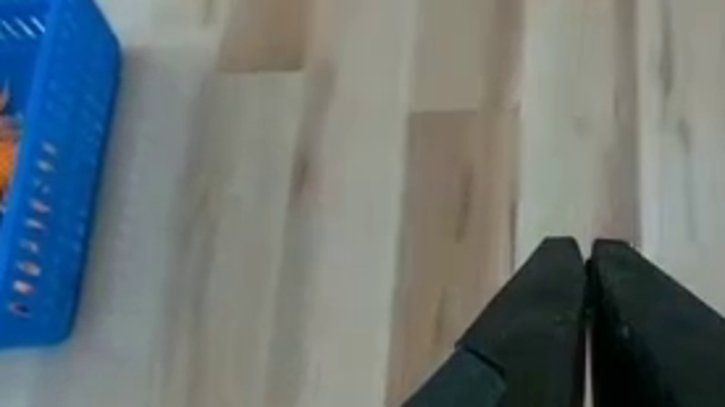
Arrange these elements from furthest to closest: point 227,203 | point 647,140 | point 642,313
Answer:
point 227,203 → point 647,140 → point 642,313

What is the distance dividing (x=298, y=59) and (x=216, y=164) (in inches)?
2.07

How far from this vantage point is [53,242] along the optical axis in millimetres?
332

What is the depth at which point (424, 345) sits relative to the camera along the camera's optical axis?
301 mm

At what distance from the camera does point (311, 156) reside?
1.104 feet

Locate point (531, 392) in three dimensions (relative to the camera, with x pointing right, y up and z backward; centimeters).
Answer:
(1.3, -1.5, -6.6)

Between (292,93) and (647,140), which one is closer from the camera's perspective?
(647,140)

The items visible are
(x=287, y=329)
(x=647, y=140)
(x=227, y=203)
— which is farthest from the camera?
(x=227, y=203)

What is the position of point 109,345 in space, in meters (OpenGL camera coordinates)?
(-0.091, -0.051, -0.339)

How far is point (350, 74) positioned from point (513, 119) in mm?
69

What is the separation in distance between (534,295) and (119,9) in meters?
0.338

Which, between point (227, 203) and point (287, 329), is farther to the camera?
point (227, 203)

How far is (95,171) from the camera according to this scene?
35.9 centimetres

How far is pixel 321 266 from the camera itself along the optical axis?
1.057 ft

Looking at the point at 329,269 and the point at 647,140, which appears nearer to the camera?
the point at 647,140

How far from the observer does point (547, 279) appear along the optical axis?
89mm

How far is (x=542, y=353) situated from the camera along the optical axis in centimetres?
7.3

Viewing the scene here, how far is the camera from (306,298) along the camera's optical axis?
0.320 meters

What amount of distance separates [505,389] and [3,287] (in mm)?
258

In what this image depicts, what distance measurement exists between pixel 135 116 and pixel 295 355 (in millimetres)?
124

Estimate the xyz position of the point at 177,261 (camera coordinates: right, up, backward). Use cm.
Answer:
(-6.8, -2.1, -34.0)

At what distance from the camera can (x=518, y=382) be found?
0.068 metres

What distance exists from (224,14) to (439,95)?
104 mm
